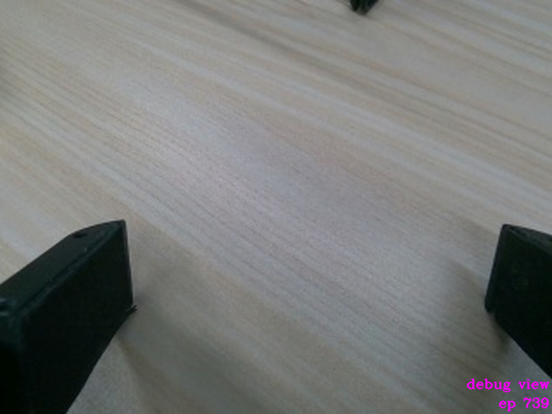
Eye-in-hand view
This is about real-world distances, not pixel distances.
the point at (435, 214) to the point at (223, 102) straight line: 7.7 cm
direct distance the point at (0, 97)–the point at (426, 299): 15.2 cm
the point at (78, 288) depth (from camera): 6.3 cm
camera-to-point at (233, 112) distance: 12.6 cm
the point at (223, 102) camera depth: 12.8 cm
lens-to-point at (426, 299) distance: 9.8 cm
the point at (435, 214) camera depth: 10.9 cm
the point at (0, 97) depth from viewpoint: 12.8 cm
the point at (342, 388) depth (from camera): 8.8 cm
